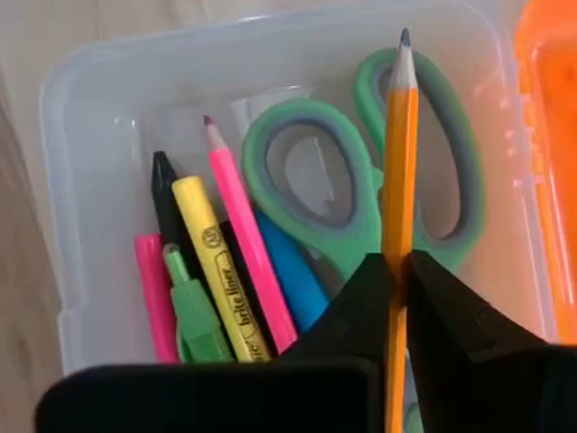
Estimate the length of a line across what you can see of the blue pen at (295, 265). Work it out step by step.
Actual span ≈ 1.0 cm
Edges: (276, 272), (307, 261)
Span in pixels = √((307 - 276)² + (272 - 261)²) = 33 px
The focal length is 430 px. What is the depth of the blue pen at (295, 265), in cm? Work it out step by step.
Distance = focal length × actual span / span in pixels = 430 × 1.0 / 33 = 13.0 cm
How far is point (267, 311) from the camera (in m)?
0.129
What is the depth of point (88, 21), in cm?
15.5
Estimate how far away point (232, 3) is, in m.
0.154
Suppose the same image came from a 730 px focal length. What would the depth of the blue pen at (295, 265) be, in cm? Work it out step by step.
Distance = focal length × actual span / span in pixels = 730 × 1.0 / 33 = 22.1 cm
